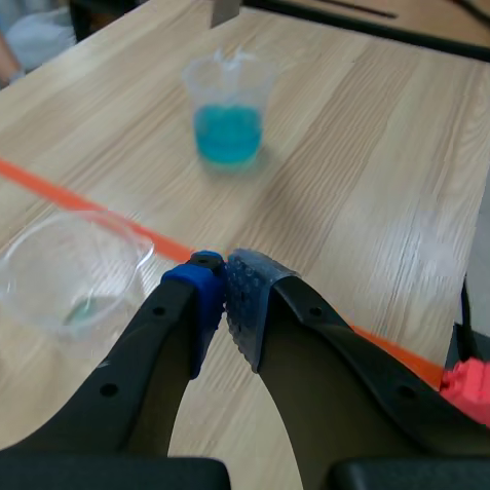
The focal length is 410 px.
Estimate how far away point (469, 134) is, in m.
0.49
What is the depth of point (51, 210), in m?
0.40
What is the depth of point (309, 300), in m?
0.08
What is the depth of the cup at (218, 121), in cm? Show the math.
True size ≈ 11.4 cm
Endpoints: (210, 161), (233, 58)
Size in pixels = √((233 - 210)² + (161 - 58)²) = 106 px
Distance = focal length · true size / size in pixels = 410 · 11.4 / 106 = 44.1 cm
